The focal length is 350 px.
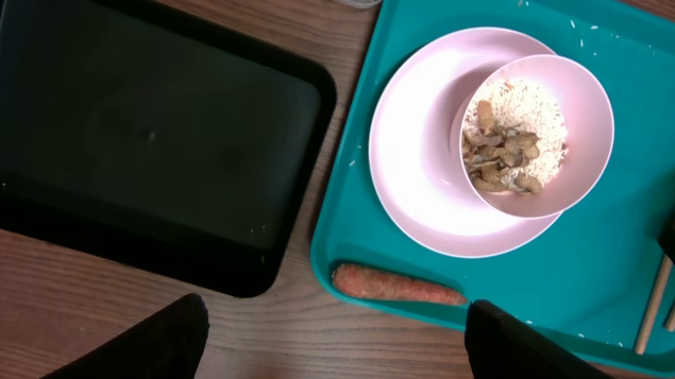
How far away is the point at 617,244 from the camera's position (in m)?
0.325

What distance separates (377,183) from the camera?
0.923ft

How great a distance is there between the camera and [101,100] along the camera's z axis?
0.901 feet

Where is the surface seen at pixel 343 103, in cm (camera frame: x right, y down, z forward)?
(0.5, -7.2, 29.0)

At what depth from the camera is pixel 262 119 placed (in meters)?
0.285

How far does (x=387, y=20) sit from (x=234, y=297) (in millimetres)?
269

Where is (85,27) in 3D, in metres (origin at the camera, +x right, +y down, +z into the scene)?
(-0.195, -0.126, 0.266)

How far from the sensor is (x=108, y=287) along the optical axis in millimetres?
299

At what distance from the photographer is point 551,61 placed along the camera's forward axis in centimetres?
24.4

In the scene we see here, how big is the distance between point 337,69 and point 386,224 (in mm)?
139

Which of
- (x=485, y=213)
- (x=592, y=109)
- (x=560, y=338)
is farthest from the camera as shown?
(x=560, y=338)

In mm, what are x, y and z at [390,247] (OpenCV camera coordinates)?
(48, 53, 310)

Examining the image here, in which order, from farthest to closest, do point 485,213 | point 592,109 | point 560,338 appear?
point 560,338
point 485,213
point 592,109

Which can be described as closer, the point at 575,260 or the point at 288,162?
the point at 288,162

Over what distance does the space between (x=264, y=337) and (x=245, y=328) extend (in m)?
0.019

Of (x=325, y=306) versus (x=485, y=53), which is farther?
(x=325, y=306)

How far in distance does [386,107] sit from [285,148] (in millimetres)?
89

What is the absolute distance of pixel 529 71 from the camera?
10.09 inches

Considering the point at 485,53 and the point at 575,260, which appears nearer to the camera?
the point at 485,53

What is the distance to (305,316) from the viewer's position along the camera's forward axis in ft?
1.039

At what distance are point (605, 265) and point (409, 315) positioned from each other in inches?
7.80

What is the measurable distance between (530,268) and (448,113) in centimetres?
16.9

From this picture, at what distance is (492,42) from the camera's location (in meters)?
0.274
